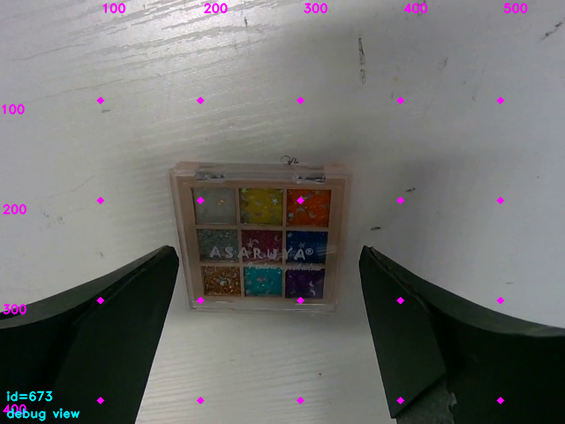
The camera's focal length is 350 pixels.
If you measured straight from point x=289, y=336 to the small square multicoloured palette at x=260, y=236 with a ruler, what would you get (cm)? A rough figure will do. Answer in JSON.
{"answer_cm": 7}
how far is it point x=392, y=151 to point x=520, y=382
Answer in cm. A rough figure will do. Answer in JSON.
{"answer_cm": 10}
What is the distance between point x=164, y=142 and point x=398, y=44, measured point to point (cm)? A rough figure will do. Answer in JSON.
{"answer_cm": 9}
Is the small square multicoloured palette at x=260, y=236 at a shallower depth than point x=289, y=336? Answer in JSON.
{"answer": true}
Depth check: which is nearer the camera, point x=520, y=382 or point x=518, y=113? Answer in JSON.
{"answer": "point x=520, y=382"}
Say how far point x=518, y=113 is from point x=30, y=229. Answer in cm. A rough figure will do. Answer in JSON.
{"answer_cm": 21}
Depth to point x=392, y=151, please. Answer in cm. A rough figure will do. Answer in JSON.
{"answer_cm": 14}
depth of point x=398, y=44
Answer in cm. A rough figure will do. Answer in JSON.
{"answer_cm": 12}
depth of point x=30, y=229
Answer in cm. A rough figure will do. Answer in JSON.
{"answer_cm": 16}
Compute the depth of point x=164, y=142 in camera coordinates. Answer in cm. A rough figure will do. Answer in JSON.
{"answer_cm": 14}
